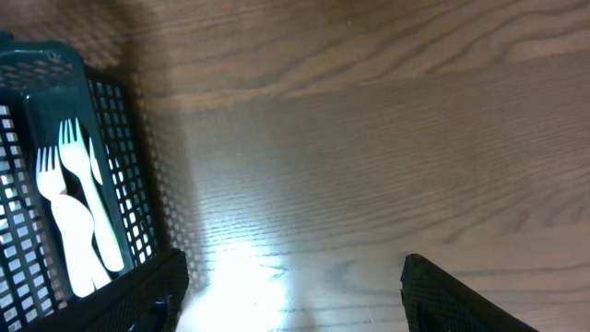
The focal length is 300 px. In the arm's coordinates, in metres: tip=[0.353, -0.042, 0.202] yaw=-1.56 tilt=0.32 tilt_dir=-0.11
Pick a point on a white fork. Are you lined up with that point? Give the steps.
White fork: at (72, 148)
Where the gripper would land: (285, 176)
Gap right in the picture ≈ -0.205 m
Gap up in the picture ≈ 0.027 m
Picture right, in the arm's axes = (cos(yaw), sin(yaw)) = (cos(-1.56), sin(-1.56)) = (0.011, -1.000)
Picture up, in the arm's axes = (-sin(yaw), cos(yaw)) = (1.000, 0.011)
Move = gap right × picture right + gap up × picture up = -0.205 × (0.011, -1.000) + 0.027 × (1.000, 0.011) = (0.025, 0.205) m
New position = tip + move = (0.353, -0.042) + (0.025, 0.205) = (0.378, 0.163) m
Distance to move = √(0.025² + 0.205²) = 0.207 m
Lined up (within 0.02 m)? 0.207 ≥ 0.02, so no
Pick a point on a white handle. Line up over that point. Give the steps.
White handle: at (107, 243)
Where the gripper would land: (285, 176)
Gap right in the picture ≈ -0.180 m
Gap up in the picture ≈ -0.069 m
Picture right, in the arm's axes = (cos(yaw), sin(yaw)) = (cos(-1.56), sin(-1.56)) = (0.011, -1.000)
Picture up, in the arm's axes = (-sin(yaw), cos(yaw)) = (1.000, 0.011)
Move = gap right × picture right + gap up × picture up = -0.180 × (0.011, -1.000) + (-0.069) × (1.000, 0.011) = (-0.071, 0.179) m
New position = tip + move = (0.353, -0.042) + (-0.071, 0.179) = (0.282, 0.137) m
Distance to move = √((-0.071)² + 0.179²) = 0.193 m
Lined up before the move (within 0.02 m)? 0.193 ≥ 0.02, so no
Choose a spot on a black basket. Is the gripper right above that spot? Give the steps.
Black basket: at (53, 90)
Where the gripper would land: (285, 176)
Gap right in the picture ≈ -0.223 m
Gap up in the picture ≈ 0.082 m
Picture right, in the arm's axes = (cos(yaw), sin(yaw)) = (cos(-1.56), sin(-1.56)) = (0.011, -1.000)
Picture up, in the arm's axes = (-sin(yaw), cos(yaw)) = (1.000, 0.011)
Move = gap right × picture right + gap up × picture up = -0.223 × (0.011, -1.000) + 0.082 × (1.000, 0.011) = (0.080, 0.224) m
New position = tip + move = (0.353, -0.042) + (0.080, 0.224) = (0.433, 0.182) m
Distance to move = √(0.080² + 0.224²) = 0.238 m
Lined up (within 0.02 m)? 0.238 ≥ 0.02, so no
